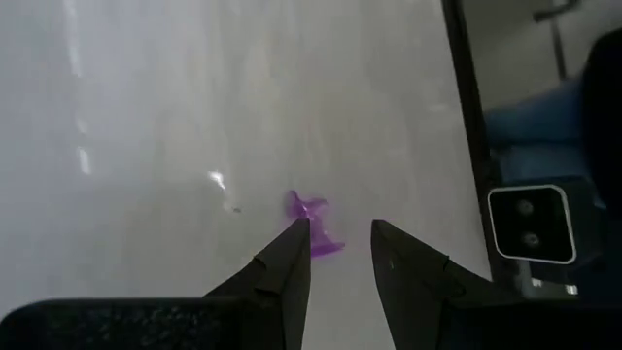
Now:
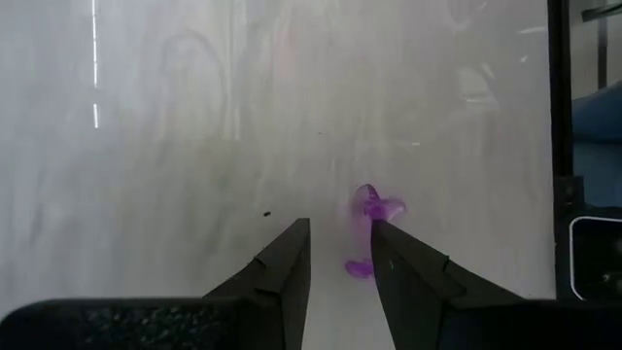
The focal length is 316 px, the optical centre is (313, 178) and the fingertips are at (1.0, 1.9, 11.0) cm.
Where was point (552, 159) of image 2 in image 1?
[470, 152]
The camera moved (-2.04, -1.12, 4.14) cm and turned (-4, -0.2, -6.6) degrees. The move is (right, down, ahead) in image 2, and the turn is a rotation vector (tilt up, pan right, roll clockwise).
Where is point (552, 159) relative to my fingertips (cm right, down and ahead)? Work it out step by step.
Match in image 1: (470, 152)
Lens distortion: small
Without the rotation = (470, 152) rotated by (4, 0.2, 6.6) degrees = (476, 148)
Disparity in x = 476 - 552 = -76 px
Pixels from centre = 476 - 313 = 163 px
Depth = (focal length · move right - pixels from centre · move ahead) / disparity = (316 · (-2.04) - 163 · 4.14) / (-76) = (-644.64 - 674.82) / (-76) = -1319.46 / (-76) = 17.4 cm
Right of the camera = (x - centre x) · depth / focal length = (552 - 313) · 17.4 / 316 = 13.2 cm
Down from the camera = (y - centre y) · depth / focal length = (159 - 178) · 17.4 / 316 = -1.0 cm
Offset = (right, down, depth) - fingertips = (13.2, -1.0, 17.4) - (1.0, 1.9, 11.0) = (12.2, -2.9, 6.4) cm
Between the fingers? no
